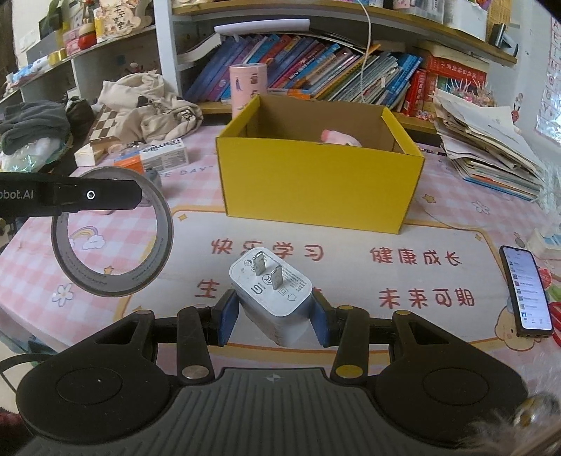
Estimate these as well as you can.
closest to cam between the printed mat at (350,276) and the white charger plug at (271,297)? The white charger plug
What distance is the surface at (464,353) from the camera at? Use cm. 5.2 cm
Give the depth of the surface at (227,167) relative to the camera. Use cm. 30.4 cm
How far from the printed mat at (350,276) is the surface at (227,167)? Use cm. 19.2 cm
